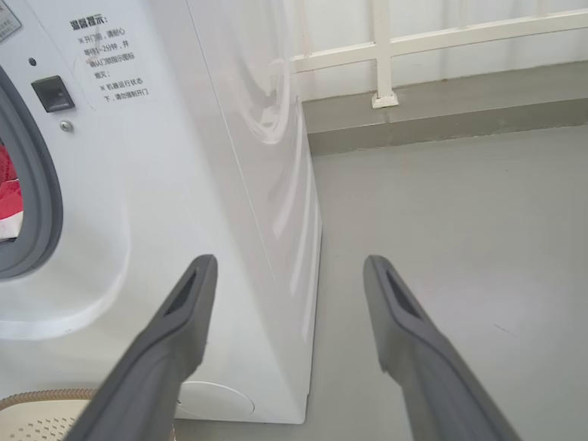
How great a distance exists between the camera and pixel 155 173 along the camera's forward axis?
25.5 cm

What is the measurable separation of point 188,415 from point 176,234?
0.347 m

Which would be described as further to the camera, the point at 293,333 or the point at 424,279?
the point at 424,279

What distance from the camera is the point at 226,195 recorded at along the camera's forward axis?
279 mm

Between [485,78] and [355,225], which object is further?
[485,78]

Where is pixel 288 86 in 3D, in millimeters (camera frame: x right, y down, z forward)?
(-10, -201, 564)

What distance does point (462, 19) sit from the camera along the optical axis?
1.076 m

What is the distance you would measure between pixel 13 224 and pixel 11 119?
0.204 meters

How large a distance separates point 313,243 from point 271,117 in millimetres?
298

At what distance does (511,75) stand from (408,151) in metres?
0.441

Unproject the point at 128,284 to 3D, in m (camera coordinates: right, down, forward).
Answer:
(-0.153, 0.059, 0.332)

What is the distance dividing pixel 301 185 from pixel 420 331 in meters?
0.542

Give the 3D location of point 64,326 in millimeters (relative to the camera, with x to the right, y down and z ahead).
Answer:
(-260, 120, 399)

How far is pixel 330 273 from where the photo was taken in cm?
74.0

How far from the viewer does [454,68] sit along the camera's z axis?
122.2 cm

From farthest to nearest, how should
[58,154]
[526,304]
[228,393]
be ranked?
[526,304], [228,393], [58,154]

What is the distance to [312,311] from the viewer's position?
61.5cm

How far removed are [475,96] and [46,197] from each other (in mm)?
1142

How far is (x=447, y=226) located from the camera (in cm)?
79.1

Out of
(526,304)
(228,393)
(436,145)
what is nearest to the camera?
(228,393)

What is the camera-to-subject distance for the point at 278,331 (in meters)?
0.386

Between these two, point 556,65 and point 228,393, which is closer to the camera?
point 228,393

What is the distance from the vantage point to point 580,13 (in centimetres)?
99.6
